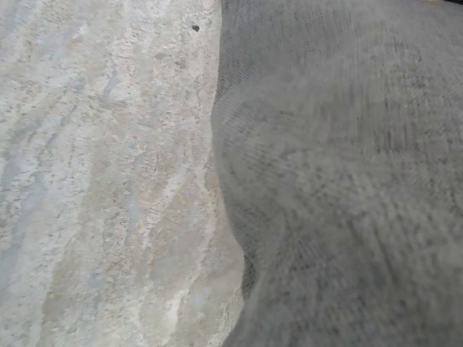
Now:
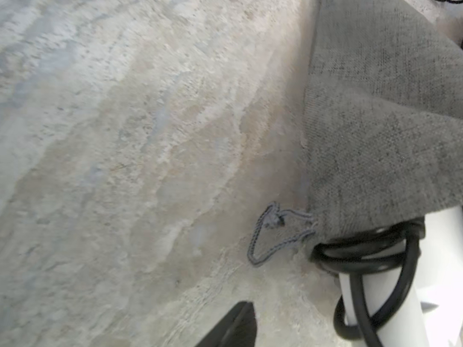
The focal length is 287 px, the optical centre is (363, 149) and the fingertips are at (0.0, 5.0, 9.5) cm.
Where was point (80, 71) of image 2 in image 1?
[54, 195]
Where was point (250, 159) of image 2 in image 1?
[223, 213]
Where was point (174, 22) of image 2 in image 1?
[114, 110]
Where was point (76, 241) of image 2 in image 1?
[101, 338]
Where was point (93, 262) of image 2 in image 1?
out of view
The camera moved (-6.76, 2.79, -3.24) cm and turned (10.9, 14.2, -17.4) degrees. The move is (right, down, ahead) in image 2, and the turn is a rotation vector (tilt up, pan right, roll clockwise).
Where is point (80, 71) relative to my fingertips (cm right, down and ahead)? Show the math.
In image 1: (54, 195)
Lens distortion: small
Without the rotation = (54, 195) rotated by (-10.9, -14.2, 17.4) degrees = (-182, 131)
Disparity in x = -182 − 80 = -262 px
Pixels from centre = -182 − 363 = -545 px
Depth = (focal length × move right − pixels from centre × move ahead) ÷ disparity = (287 × (-6.76) − (-545) × (-3.24)) ÷ (-262) = (-1940.12 − 1765.8) ÷ (-262) = -3705.92 ÷ (-262) = 14.1 cm
Right of the camera ≈ -13.9 cm
Down from the camera ≈ -3.7 cm
From the fingertips = (right, down, depth) − fingertips = (-13.9, -3.7, 14.1) − (0.0, 5.0, 9.5) = (-13.9, -8.7, 4.6) cm
Between the fingers? no
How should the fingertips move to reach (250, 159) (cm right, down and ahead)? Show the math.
In image 1: (223, 213)
Lens distortion: small
Without the rotation = (223, 213) rotated by (-10.9, -14.2, 17.4) degrees = (83, 221)
Disparity in x = 83 − 250 = -167 px
Pixels from centre = 83 − 363 = -280 px
Depth = (focal length × move right − pixels from centre × move ahead) ÷ disparity = (287 × (-6.76) − (-280) × (-3.24)) ÷ (-167) = (-1940.12 − 907.2) ÷ (-167) = -2847.32 ÷ (-167) = 17.0 cm
Right of the camera = (x − centre x) × depth ÷ focal length = (250 − 363) × 17.0 ÷ 287 = -6.7 cm
Down from the camera = (y − centre y) × depth ÷ focal length = (159 − 149) × 17.0 ÷ 287 = 0.6 cm
From the fingertips = (right, down, depth) − fingertips = (-6.7, 0.6, 17.0) − (0.0, 5.0, 9.5) = (-6.7, -4.4, 7.5) cm
Between the fingers? no
